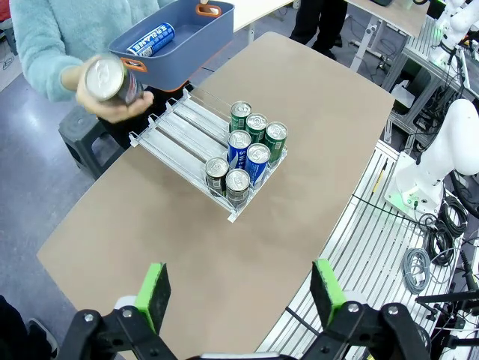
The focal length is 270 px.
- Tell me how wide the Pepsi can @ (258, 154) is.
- About 0.047 metres.
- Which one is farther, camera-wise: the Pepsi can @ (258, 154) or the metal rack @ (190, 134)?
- The metal rack lies farther out.
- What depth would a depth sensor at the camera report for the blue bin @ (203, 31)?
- Looks like 0.523 metres.
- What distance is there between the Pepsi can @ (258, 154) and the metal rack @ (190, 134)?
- About 0.266 metres, straight-line.
